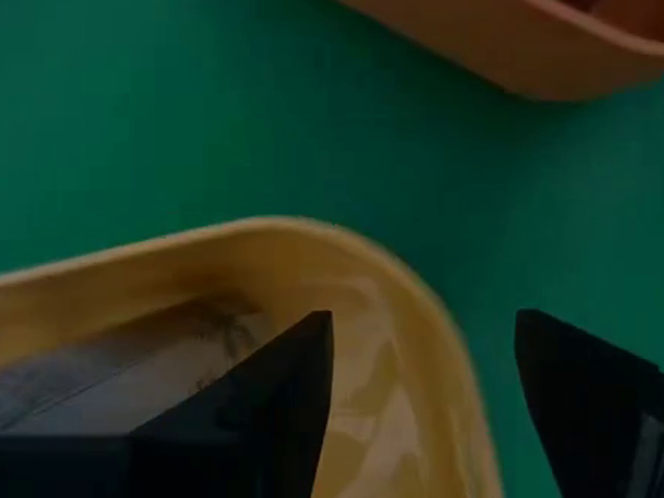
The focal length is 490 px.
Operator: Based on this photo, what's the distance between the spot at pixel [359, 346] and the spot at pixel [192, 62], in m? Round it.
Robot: 0.16
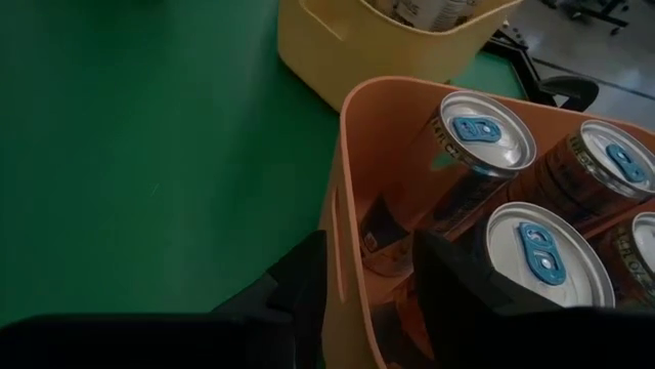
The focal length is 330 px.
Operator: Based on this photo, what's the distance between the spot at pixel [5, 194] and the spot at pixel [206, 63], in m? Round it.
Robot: 0.20
